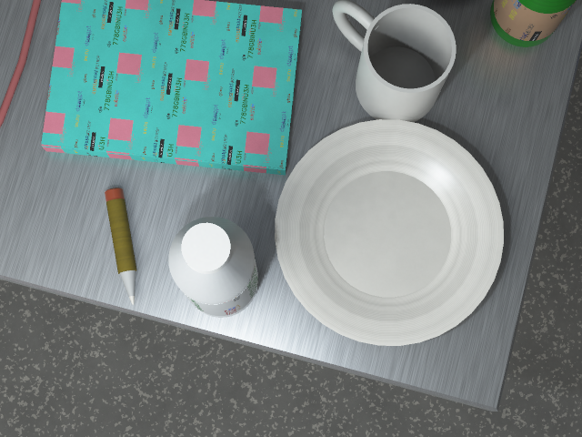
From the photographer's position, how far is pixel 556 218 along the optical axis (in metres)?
1.613

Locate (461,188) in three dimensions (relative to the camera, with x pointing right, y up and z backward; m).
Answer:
(0.131, 0.023, -0.856)

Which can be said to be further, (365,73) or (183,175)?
(183,175)

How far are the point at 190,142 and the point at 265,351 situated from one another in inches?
30.16

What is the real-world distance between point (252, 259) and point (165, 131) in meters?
0.170

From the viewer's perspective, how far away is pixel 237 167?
2.810 ft

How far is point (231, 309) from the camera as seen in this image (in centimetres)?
80.5

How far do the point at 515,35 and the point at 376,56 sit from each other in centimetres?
10.8

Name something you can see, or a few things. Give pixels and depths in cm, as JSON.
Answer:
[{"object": "book", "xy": [174, 83], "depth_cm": 86.1}, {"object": "mug", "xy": [398, 57], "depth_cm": 88.1}]

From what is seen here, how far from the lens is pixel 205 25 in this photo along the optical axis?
2.851ft

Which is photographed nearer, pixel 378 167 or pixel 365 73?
pixel 365 73

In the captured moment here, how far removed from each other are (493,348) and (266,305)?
175 mm

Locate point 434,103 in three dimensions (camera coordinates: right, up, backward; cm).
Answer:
(11.1, 8.9, -86.8)

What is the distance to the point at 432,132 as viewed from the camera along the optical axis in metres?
0.857

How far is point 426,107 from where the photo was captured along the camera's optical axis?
84.7cm

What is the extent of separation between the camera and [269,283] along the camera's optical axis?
85.4cm

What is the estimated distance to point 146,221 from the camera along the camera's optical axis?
0.861m
